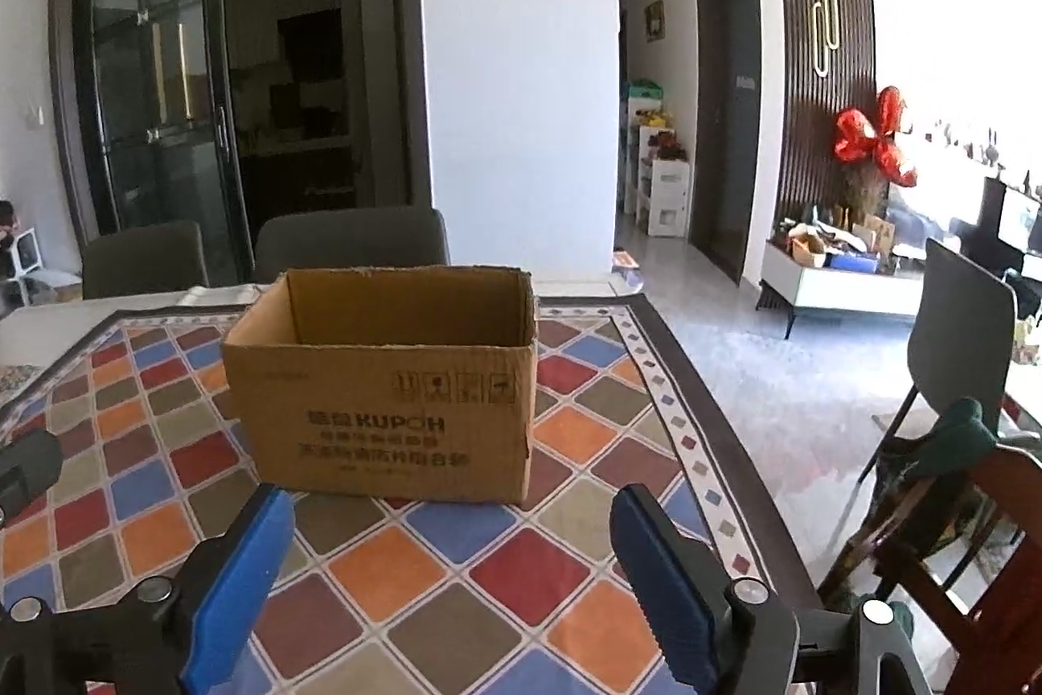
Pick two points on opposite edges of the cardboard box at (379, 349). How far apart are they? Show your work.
Actual size ≈ 20.6 cm
Opposite edges: (373, 495), (383, 269)
Apparent size = sqrt((383 - 373)^2 + (495 - 269)^2) = 226 px
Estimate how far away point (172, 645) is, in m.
0.063
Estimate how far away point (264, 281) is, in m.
0.899
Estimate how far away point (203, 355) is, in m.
0.652
